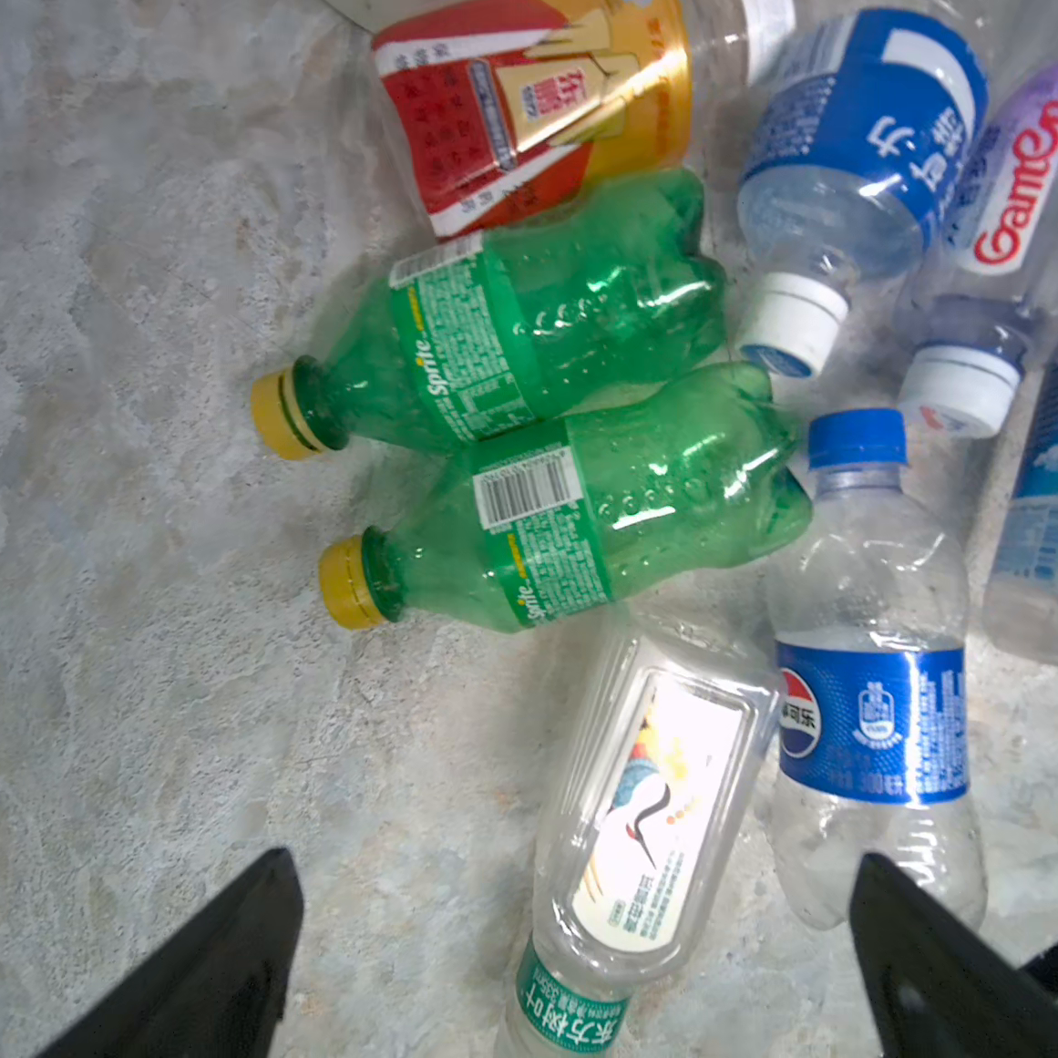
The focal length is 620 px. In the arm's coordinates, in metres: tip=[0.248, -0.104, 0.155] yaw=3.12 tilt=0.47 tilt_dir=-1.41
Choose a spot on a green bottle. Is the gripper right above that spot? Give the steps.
Green bottle: at (600, 501)
Going straight down, the gripper lands at: (595, 706)
Error right in the image: about 0.003 m
Error up in the image: about 0.057 m
Image right, in the arm's axes = (cos(yaw), sin(yaw)) = (cos(3.12), sin(3.12)) = (-1.000, 0.022)
Image up, in the arm's axes = (-sin(yaw), cos(yaw)) = (-0.022, -1.000)
Move = error right * image right + error up * image up = 0.003 * (-1.000, 0.022) + 0.057 * (-0.022, -1.000) = (-0.004, -0.057) m
Goal = tip + move = (0.248, -0.104) + (-0.004, -0.057) = (0.244, -0.161) m
Length of the move = sqrt((-0.004)^2 + (-0.057)^2) = 0.057 m
Lined up (within 0.02 m)? 0.057 >= 0.02, so no
